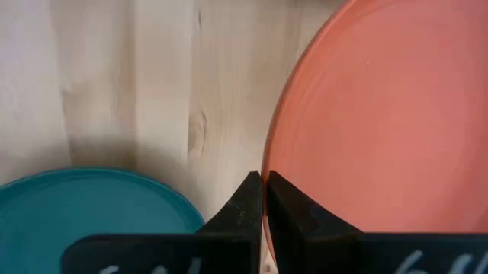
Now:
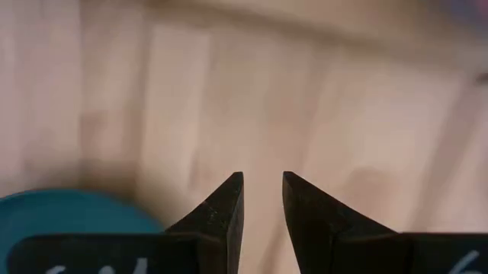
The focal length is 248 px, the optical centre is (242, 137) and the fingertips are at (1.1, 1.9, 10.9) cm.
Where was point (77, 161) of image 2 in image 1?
[64, 138]
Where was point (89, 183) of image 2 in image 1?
[83, 159]
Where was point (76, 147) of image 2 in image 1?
[61, 123]
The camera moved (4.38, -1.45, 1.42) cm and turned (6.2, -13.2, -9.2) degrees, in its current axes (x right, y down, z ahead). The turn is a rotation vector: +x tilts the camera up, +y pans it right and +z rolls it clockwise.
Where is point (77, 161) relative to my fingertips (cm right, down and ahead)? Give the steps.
Same point in image 1: (64, 138)
Lens distortion: small
Corrected for the turn = (64, 138) rotated by (-6.2, 13.2, 9.2) degrees = (139, 142)
Shift in x = 139 - 77 = 62 px
Pixels from centre = 139 - 242 = -103 px
Depth = (focal length * move right - pixels from centre * move ahead) / shift = (248 * 4.38 - (-103) * 1.42) / 62 = (1086.24 - (-146.26)) / 62 = 1232.5 / 62 = 19.9 cm
Right of the camera = (x - centre x) * depth / focal length = (77 - 242) * 19.9 / 248 = -13.2 cm
Down from the camera = (y - centre y) * depth / focal length = (161 - 137) * 19.9 / 248 = 1.9 cm
Offset = (right, down, depth) - fingertips = (-13.2, 1.9, 19.9) - (1.1, 1.9, 10.9) = (-14.3, 0.0, 9.0) cm
If I closed now, would that point be between the fingertips? no
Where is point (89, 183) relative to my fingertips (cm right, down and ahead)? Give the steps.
Same point in image 1: (83, 159)
Lens distortion: small
Corrected for the turn = (83, 159) rotated by (-6.2, 13.2, 9.2) degrees = (150, 163)
Shift in x = 150 - 89 = 61 px
Pixels from centre = 150 - 242 = -92 px
Depth = (focal length * move right - pixels from centre * move ahead) / shift = (248 * 4.38 - (-92) * 1.42) / 61 = (1086.24 - (-130.64)) / 61 = 1216.88 / 61 = 19.9 cm
Right of the camera: about -12.4 cm
Down from the camera: about 3.8 cm
Offset = (right, down, depth) - fingertips = (-12.4, 3.8, 19.9) - (1.1, 1.9, 10.9) = (-13.5, 1.9, 9.0) cm
If I closed now, would that point be between the fingertips? no
